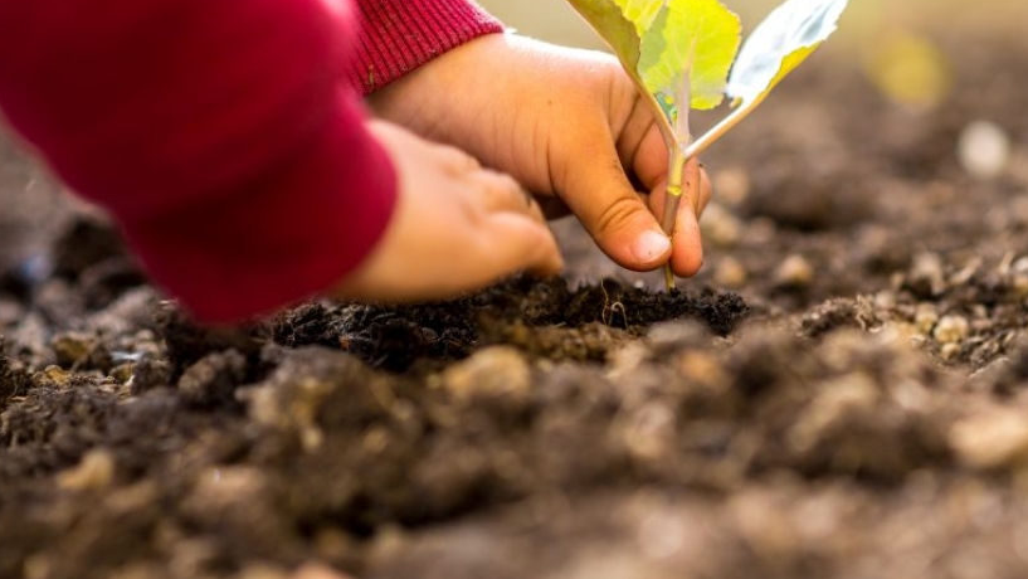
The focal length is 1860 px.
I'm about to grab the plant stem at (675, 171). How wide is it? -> roughly 3mm
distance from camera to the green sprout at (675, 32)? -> Approximately 517mm.
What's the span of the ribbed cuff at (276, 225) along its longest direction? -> Best guess, 60mm.
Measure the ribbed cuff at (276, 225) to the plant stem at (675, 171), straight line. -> About 138mm.
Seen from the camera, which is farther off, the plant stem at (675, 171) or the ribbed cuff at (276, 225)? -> I'd go with the plant stem.
